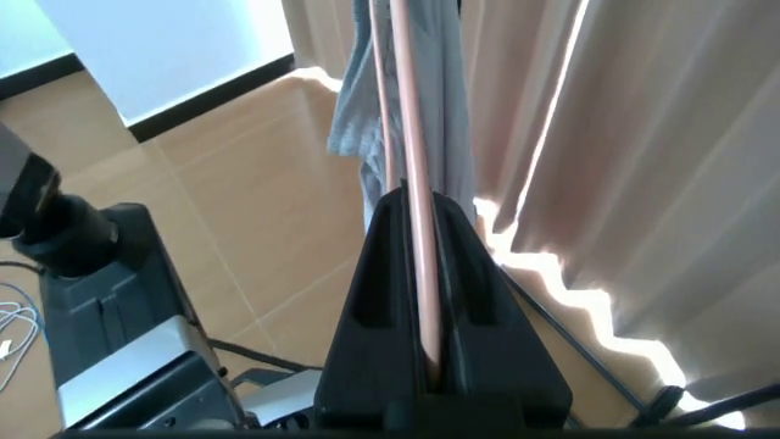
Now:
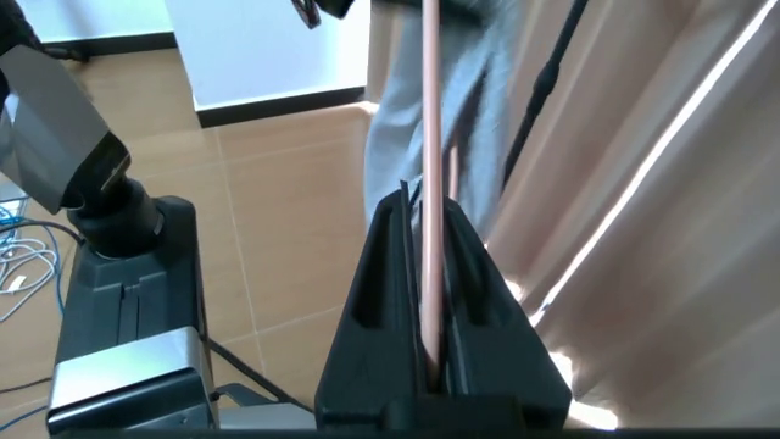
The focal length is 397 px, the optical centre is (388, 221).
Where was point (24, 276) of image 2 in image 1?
[10, 339]
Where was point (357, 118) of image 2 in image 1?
[296, 88]
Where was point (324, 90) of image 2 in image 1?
[253, 69]
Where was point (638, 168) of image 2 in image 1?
[566, 49]
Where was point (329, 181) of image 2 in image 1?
[284, 157]
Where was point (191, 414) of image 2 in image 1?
[205, 391]
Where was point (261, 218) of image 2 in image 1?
[228, 213]
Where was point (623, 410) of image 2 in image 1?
[610, 285]
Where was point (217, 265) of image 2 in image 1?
[200, 270]
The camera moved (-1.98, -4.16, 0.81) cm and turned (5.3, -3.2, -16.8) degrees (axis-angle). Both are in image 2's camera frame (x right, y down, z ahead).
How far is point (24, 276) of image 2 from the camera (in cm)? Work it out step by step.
In image 1: (10, 339)
Lens distortion: small
With the camera's turn undone = (10, 339) rotated by (-5.3, 3.2, 16.8) degrees = (22, 263)
Disparity in y = 263 - 276 = -13 px
Pixels from centre = 263 - 221 = 42 px
Depth = (focal length * move down - pixels from centre * move ahead) / disparity = (397 * (-4.16) - 42 * 0.81) / (-13) = (-1651.52 - 34.02) / (-13) = -1685.54 / (-13) = 129.7 cm
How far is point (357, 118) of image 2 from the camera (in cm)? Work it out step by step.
In image 1: (296, 88)
Lens distortion: small
With the camera's turn undone = (296, 88) rotated by (-5.3, 3.2, 16.8) degrees = (356, 111)
Disparity in y = 111 - 118 = -7 px, too small to triangulate
Estimated depth ≈ 190.5 cm
